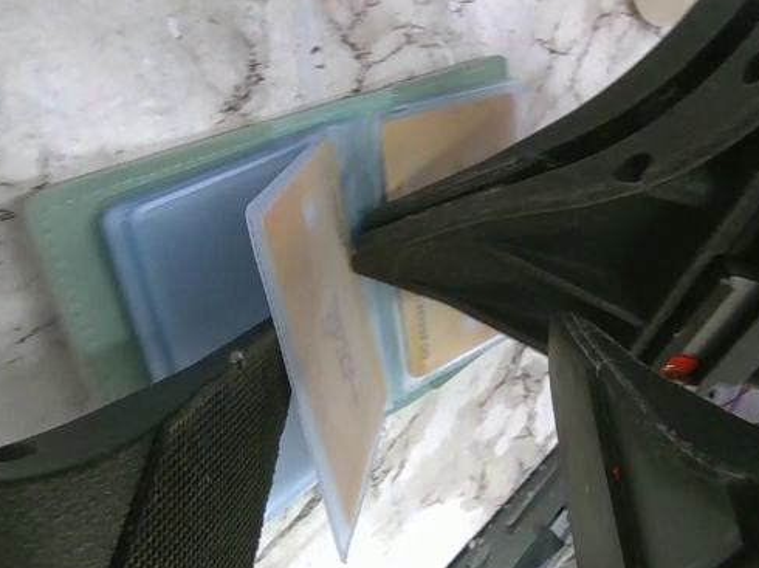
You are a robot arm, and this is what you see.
Input: gripper pushed 10 centimetres where it points... still short of the tan-orange plastic credit card located at (x=436, y=141)?
a. Yes b. No
Output: b
Input: Which side of the fingers is the tan-orange plastic credit card located at (x=436, y=141) on, and how far over?
Output: 0.2 centimetres right
